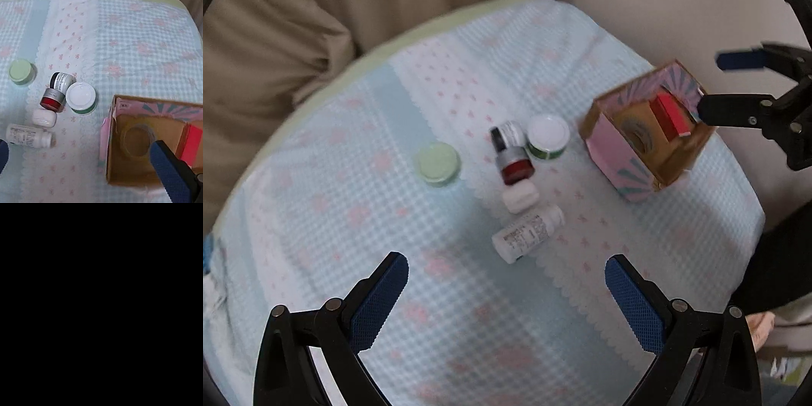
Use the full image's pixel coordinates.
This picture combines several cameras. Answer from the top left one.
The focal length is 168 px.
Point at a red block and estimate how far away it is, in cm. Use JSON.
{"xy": [191, 144], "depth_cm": 31.2}
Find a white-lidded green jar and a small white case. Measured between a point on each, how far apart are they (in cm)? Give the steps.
White-lidded green jar: at (81, 97), depth: about 36.6 cm
Small white case: at (45, 118), depth: about 38.5 cm
Offset in the image plane: about 9.7 cm
Depth offset = 38.5 - 36.6 = 1.9 cm
Distance = sqrt(offset in the image plane^2 + depth offset^2) = sqrt(9.7^2 + 1.9^2) = 9.9 cm
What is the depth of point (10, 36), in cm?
49.8
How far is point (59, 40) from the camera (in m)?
0.478
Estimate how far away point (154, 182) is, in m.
0.255
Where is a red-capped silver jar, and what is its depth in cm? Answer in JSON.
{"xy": [53, 100], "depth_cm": 37.3}
